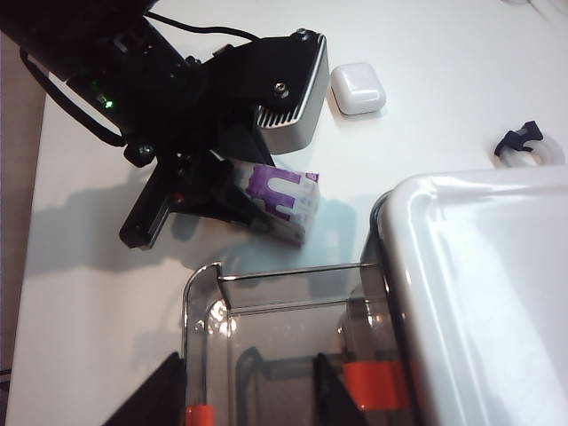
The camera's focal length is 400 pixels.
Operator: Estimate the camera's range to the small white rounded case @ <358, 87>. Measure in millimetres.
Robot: Approx. 369 millimetres
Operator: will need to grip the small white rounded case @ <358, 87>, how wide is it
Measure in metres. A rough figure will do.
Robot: Approx. 0.05 metres
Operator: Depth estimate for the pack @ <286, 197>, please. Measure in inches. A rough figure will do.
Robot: Approx. 10 inches
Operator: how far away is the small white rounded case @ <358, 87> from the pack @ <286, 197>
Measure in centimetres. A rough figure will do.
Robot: Approx. 16 centimetres
